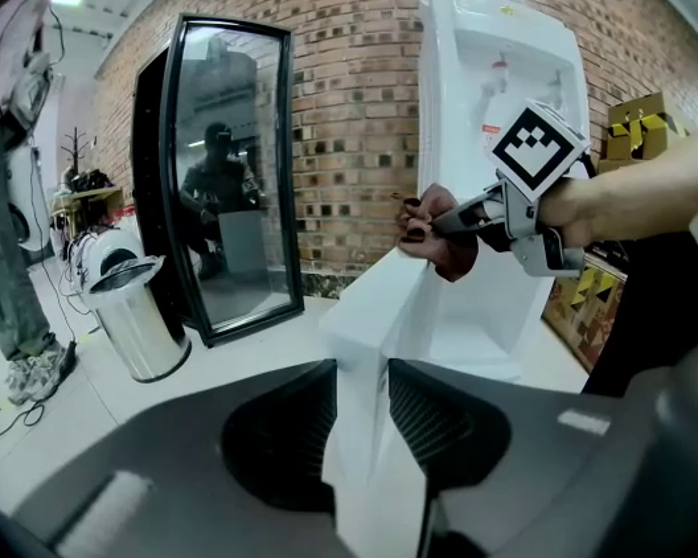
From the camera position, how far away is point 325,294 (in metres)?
0.882

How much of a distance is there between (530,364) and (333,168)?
943mm

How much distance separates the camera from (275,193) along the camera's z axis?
0.588 meters

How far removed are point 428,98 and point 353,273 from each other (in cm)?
64.7

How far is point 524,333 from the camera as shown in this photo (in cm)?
38.0

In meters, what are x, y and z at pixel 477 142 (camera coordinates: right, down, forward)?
(0.208, -0.219, 0.242)

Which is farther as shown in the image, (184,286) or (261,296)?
(261,296)

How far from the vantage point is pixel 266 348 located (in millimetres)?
611

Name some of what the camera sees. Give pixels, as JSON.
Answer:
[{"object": "white door panel", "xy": [368, 320]}]

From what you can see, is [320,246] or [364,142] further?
[320,246]

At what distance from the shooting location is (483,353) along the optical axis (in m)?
0.450

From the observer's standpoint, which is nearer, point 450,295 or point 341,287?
point 450,295

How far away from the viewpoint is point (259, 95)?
435 mm

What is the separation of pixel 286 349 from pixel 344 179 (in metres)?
0.621

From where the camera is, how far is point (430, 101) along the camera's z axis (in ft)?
0.891

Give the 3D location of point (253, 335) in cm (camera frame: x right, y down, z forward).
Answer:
(-33.7, 20.1, 66.3)

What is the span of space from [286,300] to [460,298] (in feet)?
1.937

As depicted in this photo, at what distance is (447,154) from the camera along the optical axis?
0.242 m
